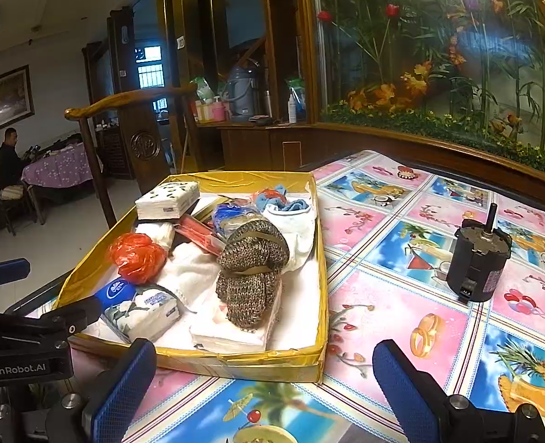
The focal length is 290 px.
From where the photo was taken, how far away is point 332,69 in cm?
141.7

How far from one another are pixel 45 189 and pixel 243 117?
2805 mm

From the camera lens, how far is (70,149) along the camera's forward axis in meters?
2.819

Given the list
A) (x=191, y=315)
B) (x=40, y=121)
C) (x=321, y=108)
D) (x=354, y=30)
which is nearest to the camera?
(x=191, y=315)

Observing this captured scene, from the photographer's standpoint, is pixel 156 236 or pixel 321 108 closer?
pixel 156 236

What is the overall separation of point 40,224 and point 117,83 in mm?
2007

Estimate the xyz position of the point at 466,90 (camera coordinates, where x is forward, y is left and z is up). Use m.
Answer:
(0.987, -0.887, 0.640)

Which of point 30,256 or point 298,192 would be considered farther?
point 30,256

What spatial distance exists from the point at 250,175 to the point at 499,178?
115.8 centimetres

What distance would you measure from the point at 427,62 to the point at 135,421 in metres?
1.519

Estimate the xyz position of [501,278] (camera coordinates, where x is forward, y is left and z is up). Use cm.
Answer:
(25.0, -27.2, -5.5)

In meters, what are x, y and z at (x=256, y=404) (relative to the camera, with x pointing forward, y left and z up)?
(0.159, 0.010, -0.119)

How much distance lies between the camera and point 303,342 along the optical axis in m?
0.202

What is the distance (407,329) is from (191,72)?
2.278 meters

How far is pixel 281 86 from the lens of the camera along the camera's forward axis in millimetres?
1610

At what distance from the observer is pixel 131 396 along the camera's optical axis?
7.3 cm

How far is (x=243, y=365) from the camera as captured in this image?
0.513 ft

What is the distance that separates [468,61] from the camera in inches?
35.67

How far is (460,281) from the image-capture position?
23.0 cm

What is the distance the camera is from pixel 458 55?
0.922m

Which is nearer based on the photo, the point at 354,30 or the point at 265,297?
the point at 265,297

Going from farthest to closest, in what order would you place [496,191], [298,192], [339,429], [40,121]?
1. [40,121]
2. [496,191]
3. [298,192]
4. [339,429]

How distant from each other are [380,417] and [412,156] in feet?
4.326
